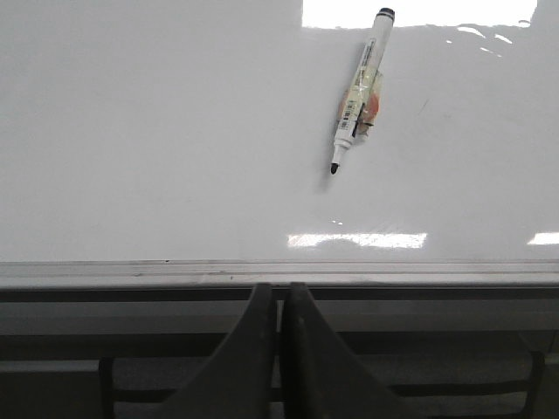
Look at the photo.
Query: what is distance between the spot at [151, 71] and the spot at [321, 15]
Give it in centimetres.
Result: 14.7
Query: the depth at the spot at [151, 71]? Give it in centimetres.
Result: 34.2
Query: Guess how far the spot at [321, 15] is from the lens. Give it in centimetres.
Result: 36.0
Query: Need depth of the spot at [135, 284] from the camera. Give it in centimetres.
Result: 31.1
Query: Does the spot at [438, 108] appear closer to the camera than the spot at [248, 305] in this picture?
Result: Nope
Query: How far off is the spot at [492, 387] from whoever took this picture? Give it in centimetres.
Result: 40.6
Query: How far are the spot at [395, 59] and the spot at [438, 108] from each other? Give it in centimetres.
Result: 5.3
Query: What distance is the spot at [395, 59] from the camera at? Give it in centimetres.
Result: 35.7
